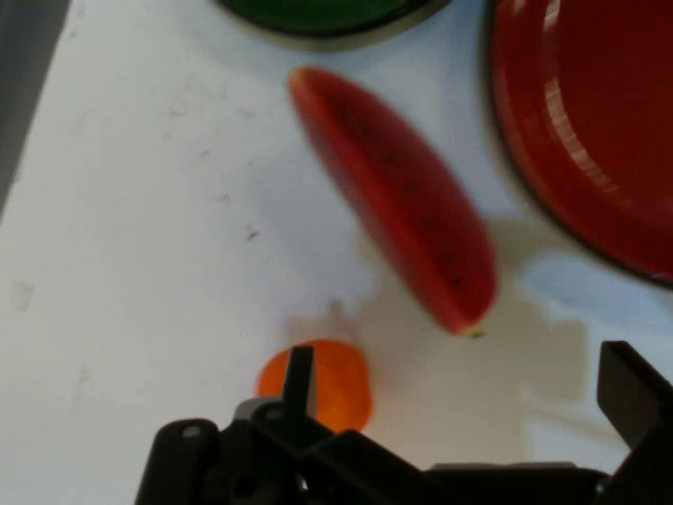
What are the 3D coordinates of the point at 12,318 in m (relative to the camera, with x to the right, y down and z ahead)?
(-0.230, 0.047, 0.455)

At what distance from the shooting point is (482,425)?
13.97 inches

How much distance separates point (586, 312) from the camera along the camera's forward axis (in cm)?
33.7

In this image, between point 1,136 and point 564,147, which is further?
point 1,136

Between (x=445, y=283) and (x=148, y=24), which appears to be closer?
(x=445, y=283)

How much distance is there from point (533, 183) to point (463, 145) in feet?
0.187

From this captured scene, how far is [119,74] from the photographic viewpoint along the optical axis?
1.401 ft

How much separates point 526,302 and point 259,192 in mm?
172

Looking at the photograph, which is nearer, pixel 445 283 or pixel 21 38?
pixel 445 283

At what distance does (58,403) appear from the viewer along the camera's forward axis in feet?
1.453

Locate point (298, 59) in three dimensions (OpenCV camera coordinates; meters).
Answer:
(-0.024, -0.117, 0.387)

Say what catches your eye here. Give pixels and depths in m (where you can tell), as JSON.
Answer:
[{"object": "watermelon slice", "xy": [404, 205], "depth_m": 0.298}, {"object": "red plate", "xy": [588, 115], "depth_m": 0.333}, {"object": "small orange fruit", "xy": [327, 381], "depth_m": 0.332}, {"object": "green plate", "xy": [317, 12]}]

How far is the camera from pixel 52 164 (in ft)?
1.457

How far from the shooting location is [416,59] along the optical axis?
1.196 ft

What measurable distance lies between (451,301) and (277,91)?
184mm

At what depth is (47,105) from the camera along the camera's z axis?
445mm

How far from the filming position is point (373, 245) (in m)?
0.373

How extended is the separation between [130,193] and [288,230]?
4.55 inches
